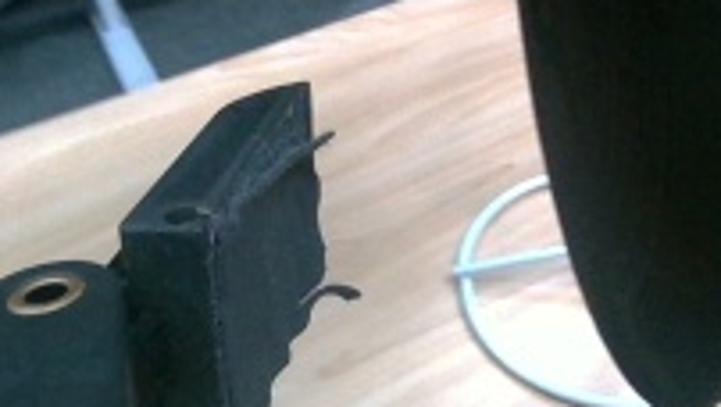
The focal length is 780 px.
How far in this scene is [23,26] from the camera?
1688 millimetres

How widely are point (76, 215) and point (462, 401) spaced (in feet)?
0.711

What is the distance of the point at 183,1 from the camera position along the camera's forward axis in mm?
1732

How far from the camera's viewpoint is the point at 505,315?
32.7 cm

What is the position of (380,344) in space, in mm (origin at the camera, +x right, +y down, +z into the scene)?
(9, 57, 327)

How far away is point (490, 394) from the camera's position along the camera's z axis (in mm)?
303

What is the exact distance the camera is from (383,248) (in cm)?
36.5

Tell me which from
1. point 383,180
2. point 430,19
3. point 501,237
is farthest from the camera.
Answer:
point 430,19

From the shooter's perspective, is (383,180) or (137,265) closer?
(137,265)

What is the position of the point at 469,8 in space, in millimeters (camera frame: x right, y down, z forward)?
(76, -136, 524)

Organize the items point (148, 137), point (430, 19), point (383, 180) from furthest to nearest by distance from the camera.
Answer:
point (430, 19) > point (148, 137) > point (383, 180)

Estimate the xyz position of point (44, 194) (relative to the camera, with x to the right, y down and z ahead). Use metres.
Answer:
(-0.159, -0.006, 0.421)

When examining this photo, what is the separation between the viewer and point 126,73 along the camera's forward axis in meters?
1.482

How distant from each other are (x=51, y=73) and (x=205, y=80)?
1172mm

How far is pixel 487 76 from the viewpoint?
0.459m

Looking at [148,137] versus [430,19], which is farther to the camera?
[430,19]

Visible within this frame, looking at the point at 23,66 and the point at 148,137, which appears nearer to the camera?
the point at 148,137

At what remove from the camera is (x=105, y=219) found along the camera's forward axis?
0.401 metres

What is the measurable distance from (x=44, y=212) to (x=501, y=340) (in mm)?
237

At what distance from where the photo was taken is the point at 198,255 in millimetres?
75

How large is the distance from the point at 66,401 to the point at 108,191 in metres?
0.369

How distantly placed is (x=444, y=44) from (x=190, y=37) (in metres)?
1.206
